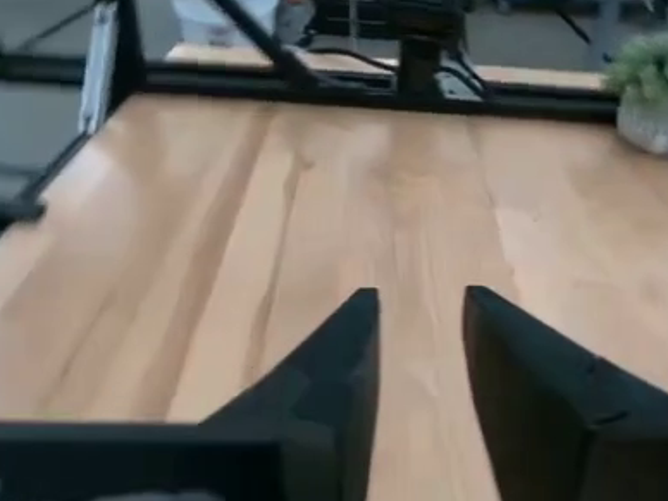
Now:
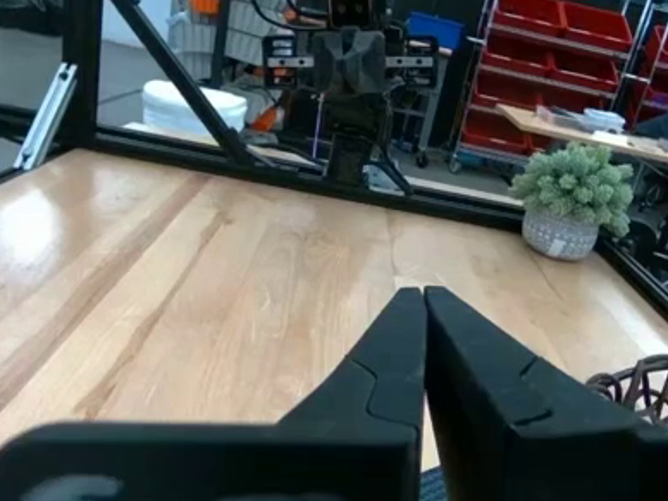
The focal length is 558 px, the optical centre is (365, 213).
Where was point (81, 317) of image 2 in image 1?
[198, 319]
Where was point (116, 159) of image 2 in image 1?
[175, 101]
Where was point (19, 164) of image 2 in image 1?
[83, 128]
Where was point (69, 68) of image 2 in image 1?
[107, 7]
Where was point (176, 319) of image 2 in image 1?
[288, 305]
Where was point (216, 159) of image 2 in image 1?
[276, 85]
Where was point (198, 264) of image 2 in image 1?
[292, 228]
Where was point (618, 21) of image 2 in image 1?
out of view
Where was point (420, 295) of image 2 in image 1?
on the gripper
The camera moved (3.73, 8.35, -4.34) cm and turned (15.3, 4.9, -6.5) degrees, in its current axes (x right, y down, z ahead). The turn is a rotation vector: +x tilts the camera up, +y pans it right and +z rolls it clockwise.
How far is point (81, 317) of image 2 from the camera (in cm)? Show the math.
Match in image 1: (198, 319)
Lens distortion: small
With the camera's turn undone = (198, 319) rotated by (-15.3, -4.9, 6.5) degrees = (105, 466)
Shift in y = 466 - 317 = 149 px
Pixels from centre = 466 - 213 = 253 px
Depth = (focal length * move down - pixels from centre * move ahead) / shift = (558 * 8.35 - 253 * (-4.34)) / 149 = (4659.3 - (-1098.02)) / 149 = 5757.32 / 149 = 38.6 cm
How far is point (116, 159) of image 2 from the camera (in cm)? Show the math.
Match in image 1: (175, 101)
Lens distortion: small
With the camera's turn undone = (175, 101) rotated by (-15.3, -4.9, 6.5) degrees = (131, 226)
Shift in y = 226 - 159 = 67 px
Pixels from centre = 226 - 213 = 13 px
Depth = (focal length * move down - pixels from centre * move ahead) / shift = (558 * 8.35 - 13 * (-4.34)) / 67 = (4659.3 - (-56.42)) / 67 = 4715.72 / 67 = 70.4 cm
